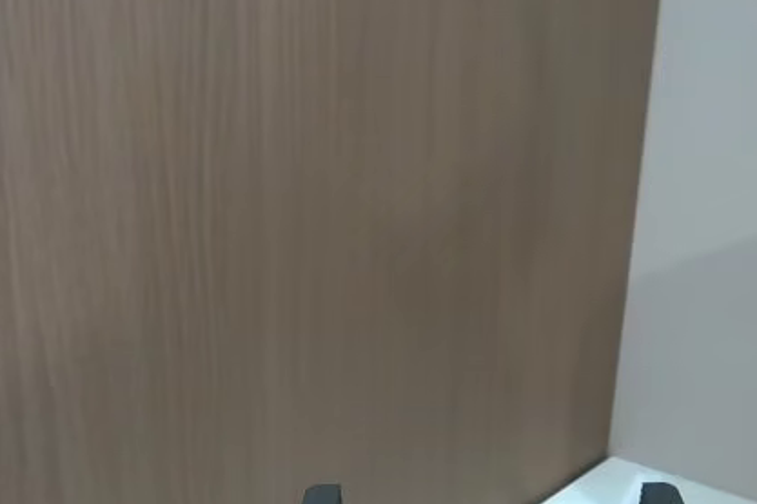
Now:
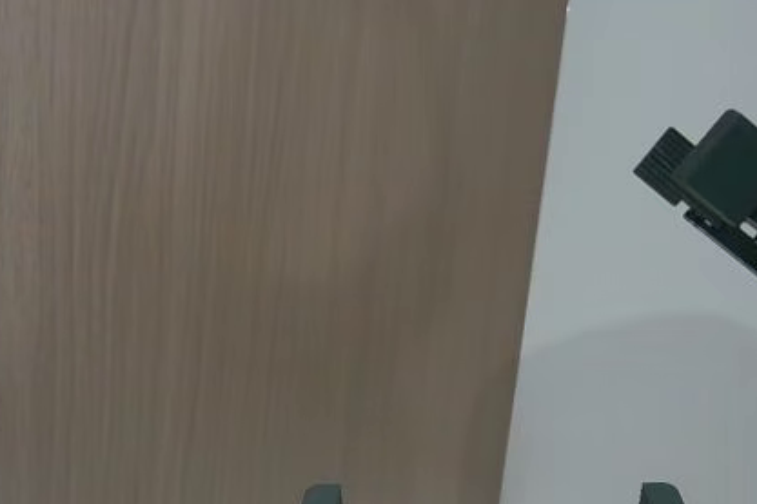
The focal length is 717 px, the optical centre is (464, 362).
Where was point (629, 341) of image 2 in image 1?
[744, 264]
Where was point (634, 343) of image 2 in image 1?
[750, 266]
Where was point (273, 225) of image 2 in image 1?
[363, 165]
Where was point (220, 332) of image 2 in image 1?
[318, 277]
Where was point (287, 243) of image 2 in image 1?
[379, 182]
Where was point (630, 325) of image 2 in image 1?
[746, 247]
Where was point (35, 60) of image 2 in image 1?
[115, 13]
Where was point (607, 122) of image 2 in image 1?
[716, 23]
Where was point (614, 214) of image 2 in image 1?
[726, 127]
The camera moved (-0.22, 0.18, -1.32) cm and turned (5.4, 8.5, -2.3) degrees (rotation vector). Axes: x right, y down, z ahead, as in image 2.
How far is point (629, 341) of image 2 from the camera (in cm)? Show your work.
Same point in image 1: (744, 264)
Lens distortion: small
With the camera's turn undone = (744, 264) rotated by (-5.4, -8.5, 2.3) degrees = (628, 344)
Parallax in y = 344 - 341 = 3 px, too small to triangulate
Estimated depth ~ 69.8 cm
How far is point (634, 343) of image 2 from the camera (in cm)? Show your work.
Same point in image 1: (750, 266)
Lens distortion: small
With the camera's turn undone = (750, 266) rotated by (-5.4, -8.5, 2.3) degrees = (633, 346)
Parallax in y = 346 - 343 = 3 px, too small to triangulate
Estimated depth ~ 69.7 cm
